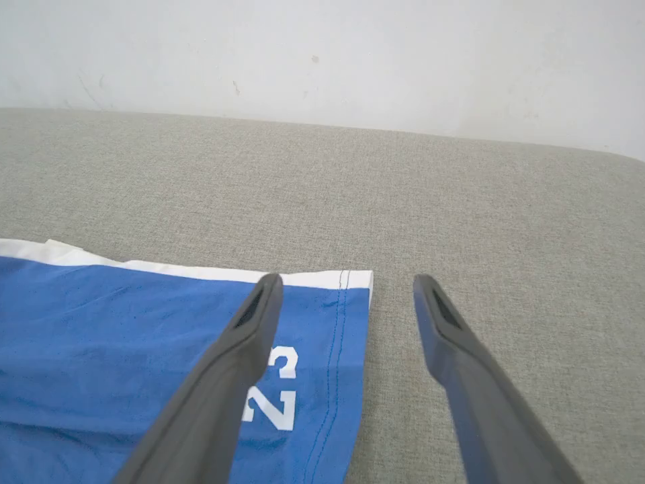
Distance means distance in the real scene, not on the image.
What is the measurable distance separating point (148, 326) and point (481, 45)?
48.4 centimetres

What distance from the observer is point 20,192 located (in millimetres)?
320

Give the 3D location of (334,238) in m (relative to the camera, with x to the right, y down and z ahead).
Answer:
(0.010, -0.003, 0.263)

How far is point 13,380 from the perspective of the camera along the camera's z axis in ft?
0.57

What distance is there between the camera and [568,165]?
354 mm

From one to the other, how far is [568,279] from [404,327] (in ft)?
0.46

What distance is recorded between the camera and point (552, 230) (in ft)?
0.89

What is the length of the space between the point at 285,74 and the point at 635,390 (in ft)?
1.72

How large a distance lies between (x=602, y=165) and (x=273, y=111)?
456 millimetres

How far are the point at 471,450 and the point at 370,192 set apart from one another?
0.26 metres

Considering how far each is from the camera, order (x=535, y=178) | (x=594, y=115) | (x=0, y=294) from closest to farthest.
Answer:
(x=0, y=294), (x=535, y=178), (x=594, y=115)

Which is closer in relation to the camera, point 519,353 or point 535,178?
point 519,353

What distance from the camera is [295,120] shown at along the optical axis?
1.800 feet

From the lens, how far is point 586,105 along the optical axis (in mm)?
439

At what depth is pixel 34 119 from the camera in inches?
17.98

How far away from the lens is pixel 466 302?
0.720ft

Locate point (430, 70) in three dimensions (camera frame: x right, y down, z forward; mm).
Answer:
(148, -233, 457)

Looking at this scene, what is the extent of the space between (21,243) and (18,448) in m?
0.15

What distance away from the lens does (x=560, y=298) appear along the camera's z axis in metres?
0.22

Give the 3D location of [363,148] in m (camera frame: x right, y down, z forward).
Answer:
(0.046, -0.104, 0.375)

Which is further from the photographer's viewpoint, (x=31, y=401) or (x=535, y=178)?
(x=535, y=178)

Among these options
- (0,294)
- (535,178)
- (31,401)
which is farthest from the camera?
(535,178)

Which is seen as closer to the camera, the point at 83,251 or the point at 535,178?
the point at 83,251
